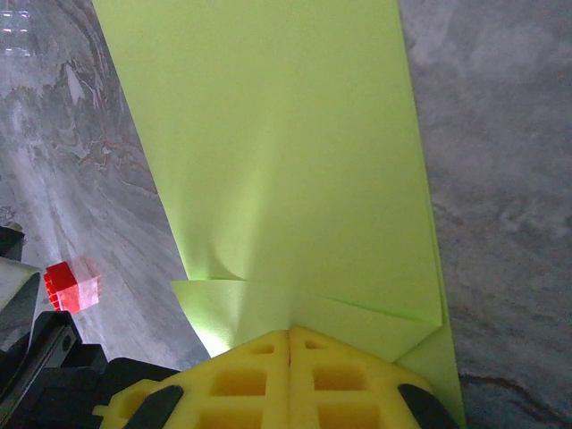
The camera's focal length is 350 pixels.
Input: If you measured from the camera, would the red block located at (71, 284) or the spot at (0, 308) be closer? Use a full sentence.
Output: Between the red block located at (71, 284) and the spot at (0, 308), the one more in the foreground is the spot at (0, 308).
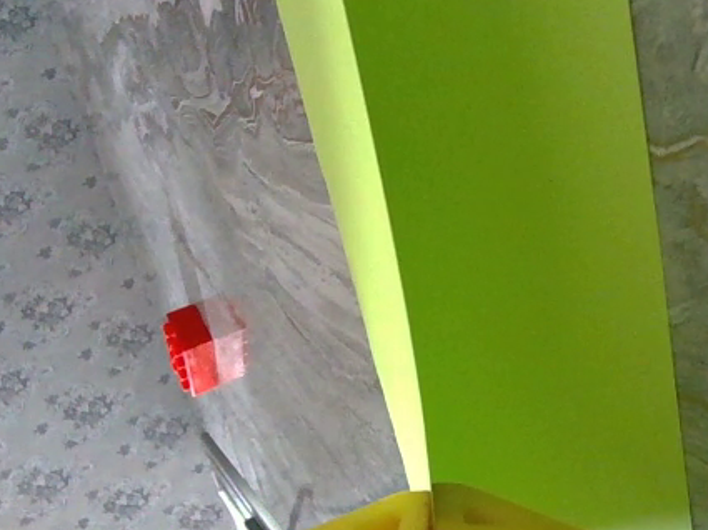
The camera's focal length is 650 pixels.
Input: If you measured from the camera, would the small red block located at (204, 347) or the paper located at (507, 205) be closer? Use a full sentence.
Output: Between the small red block located at (204, 347) and the paper located at (507, 205), the one more in the foreground is the paper.
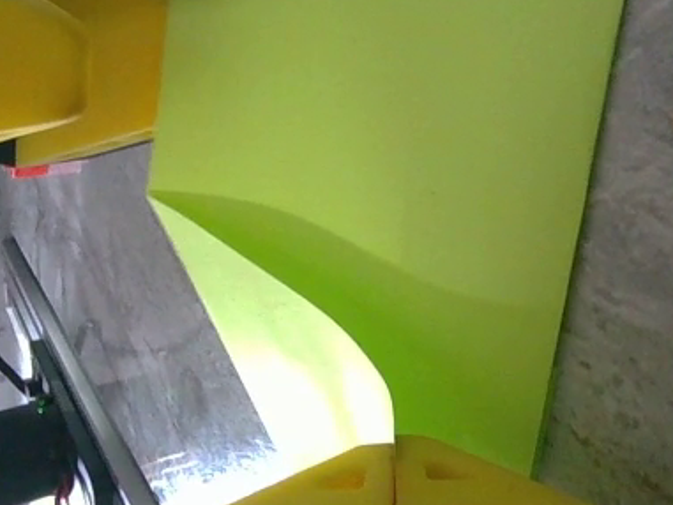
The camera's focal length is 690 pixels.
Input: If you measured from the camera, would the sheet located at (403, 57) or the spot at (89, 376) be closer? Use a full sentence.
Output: Between the sheet located at (403, 57) and the spot at (89, 376), the one more in the foreground is the sheet located at (403, 57).
